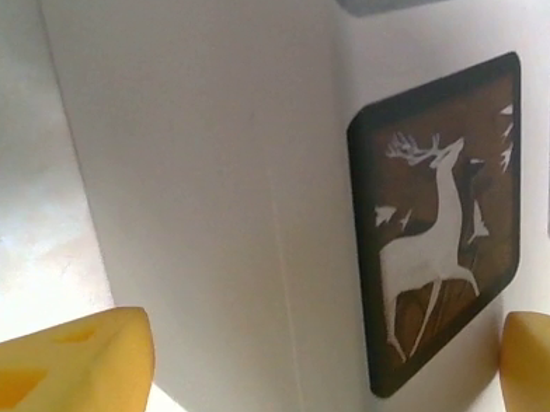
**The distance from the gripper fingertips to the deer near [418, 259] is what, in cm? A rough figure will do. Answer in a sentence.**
The gap between the jaw tips and the deer near [418, 259] is about 3 cm.

